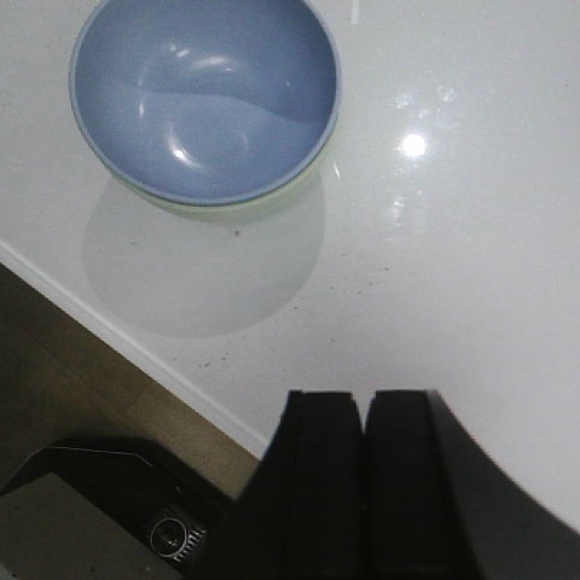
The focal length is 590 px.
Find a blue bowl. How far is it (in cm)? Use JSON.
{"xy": [204, 99], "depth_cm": 36.1}
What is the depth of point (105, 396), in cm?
100.7
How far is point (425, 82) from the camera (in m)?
0.399
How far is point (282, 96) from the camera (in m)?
0.356
